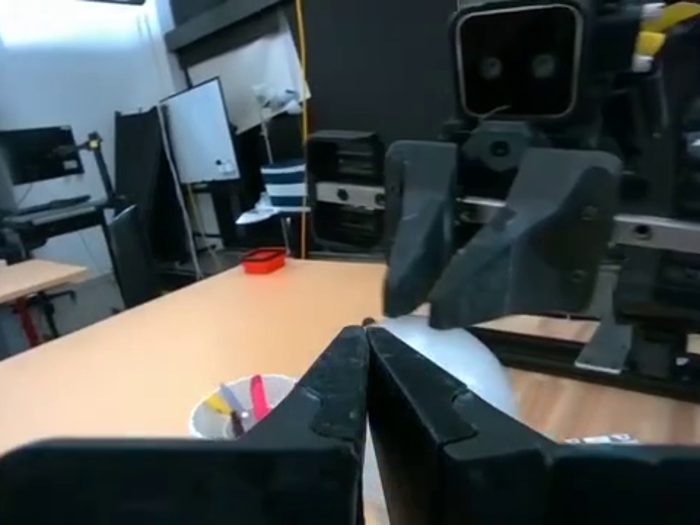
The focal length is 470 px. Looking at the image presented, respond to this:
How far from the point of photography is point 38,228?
2.66 meters

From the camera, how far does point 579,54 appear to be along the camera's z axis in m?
0.18

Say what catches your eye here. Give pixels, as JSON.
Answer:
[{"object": "bulb", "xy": [468, 363]}]

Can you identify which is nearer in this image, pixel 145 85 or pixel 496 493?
pixel 496 493

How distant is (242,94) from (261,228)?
155.2 centimetres

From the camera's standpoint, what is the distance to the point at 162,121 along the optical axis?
368.8cm

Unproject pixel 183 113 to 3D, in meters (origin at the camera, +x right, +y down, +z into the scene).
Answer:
(-1.312, -1.173, 3.605)

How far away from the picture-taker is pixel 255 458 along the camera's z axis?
0.03 meters

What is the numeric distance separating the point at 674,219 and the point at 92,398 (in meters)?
0.85

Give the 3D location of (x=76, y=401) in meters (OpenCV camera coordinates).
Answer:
(-0.468, 0.238, 0.765)

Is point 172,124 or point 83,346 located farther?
point 172,124

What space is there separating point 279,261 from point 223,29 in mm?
2961

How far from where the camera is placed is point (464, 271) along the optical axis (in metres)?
0.14

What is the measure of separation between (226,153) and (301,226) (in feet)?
4.92

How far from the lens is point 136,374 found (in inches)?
33.16

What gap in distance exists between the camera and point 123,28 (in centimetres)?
380.8

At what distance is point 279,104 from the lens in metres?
3.59

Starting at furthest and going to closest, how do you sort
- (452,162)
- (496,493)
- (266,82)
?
(266,82), (452,162), (496,493)
